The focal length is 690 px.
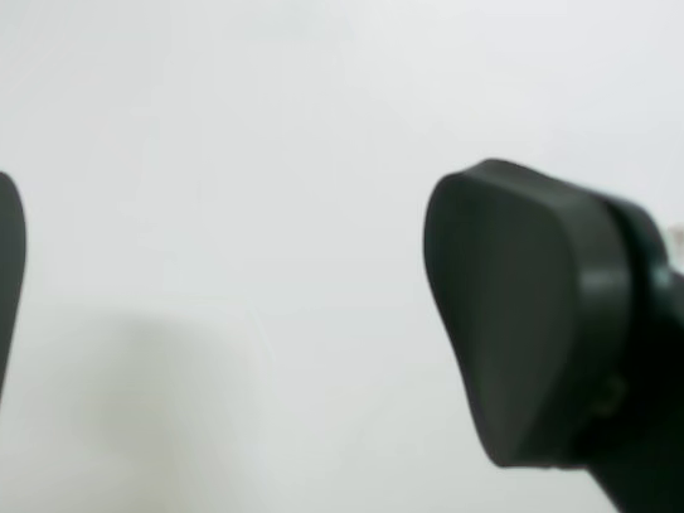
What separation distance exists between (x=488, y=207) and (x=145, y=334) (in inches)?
5.61

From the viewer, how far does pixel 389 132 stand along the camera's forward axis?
21.3cm

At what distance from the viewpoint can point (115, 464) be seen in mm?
189

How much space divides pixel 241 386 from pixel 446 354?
5.7 cm

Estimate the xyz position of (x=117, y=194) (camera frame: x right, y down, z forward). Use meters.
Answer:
(-0.077, -0.021, 0.227)

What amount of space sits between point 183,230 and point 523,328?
0.153 m

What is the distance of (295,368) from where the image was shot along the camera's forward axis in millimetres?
189

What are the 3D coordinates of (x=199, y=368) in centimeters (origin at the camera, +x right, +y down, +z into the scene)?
(-4.2, 3.3, 19.5)

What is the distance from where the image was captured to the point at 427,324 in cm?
18.6

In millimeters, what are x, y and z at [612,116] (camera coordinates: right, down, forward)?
(74, -39, 200)

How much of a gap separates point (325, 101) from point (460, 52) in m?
0.044

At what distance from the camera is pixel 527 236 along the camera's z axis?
8.1 centimetres

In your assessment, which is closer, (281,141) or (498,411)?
(498,411)

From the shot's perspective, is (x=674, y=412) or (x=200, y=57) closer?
(x=674, y=412)

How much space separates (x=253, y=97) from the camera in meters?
0.231

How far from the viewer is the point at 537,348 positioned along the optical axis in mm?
79

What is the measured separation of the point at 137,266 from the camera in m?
0.214

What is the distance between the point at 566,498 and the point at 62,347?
5.83 inches

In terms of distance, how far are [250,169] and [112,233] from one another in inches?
2.00

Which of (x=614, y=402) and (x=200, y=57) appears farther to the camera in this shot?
(x=200, y=57)

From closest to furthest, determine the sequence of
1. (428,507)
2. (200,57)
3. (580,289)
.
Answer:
(580,289)
(428,507)
(200,57)

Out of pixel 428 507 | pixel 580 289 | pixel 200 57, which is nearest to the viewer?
pixel 580 289

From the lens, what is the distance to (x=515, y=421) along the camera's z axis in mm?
84
